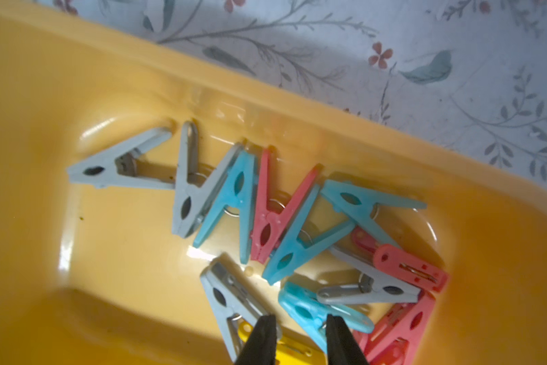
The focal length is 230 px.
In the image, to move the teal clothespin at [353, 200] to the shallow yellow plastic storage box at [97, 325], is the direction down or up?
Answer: Down.
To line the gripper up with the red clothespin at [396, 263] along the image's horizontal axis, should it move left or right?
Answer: Right.
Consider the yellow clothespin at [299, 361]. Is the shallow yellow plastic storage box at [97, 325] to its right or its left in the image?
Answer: Left.
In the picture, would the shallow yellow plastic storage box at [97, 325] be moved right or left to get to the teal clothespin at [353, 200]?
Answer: Right.
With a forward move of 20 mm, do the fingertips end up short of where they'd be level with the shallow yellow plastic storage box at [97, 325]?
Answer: Yes.
